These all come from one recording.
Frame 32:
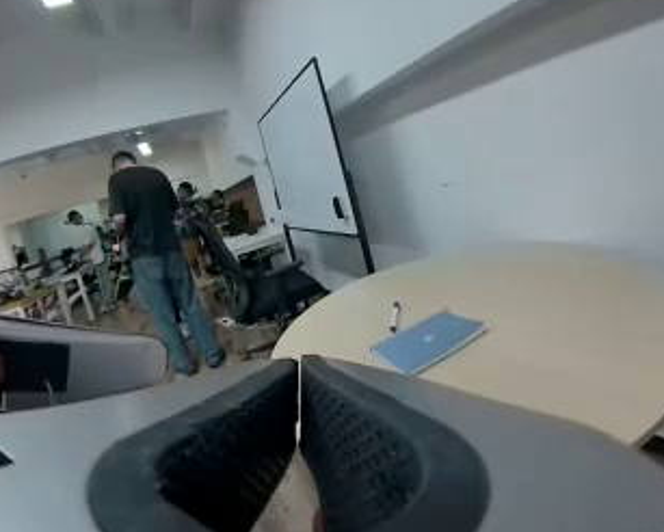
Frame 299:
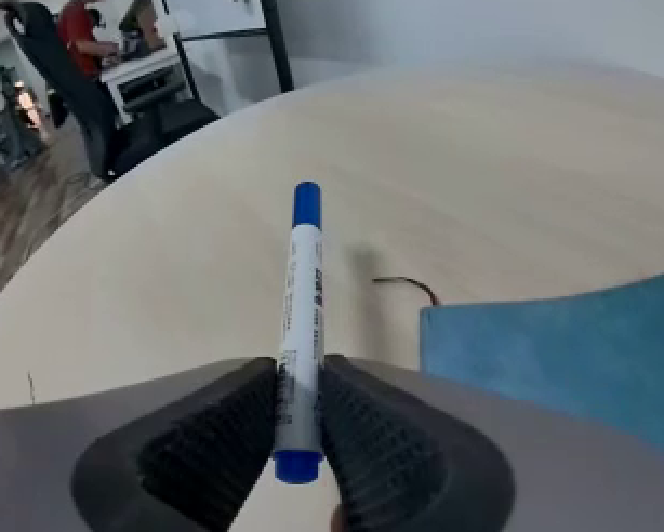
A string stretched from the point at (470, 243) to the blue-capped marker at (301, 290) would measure 0.4 feet.
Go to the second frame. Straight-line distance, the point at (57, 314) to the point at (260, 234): 0.6 feet.
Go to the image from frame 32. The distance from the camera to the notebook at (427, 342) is 2.4 feet.
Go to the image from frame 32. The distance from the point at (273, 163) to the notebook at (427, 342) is 7.1 feet.
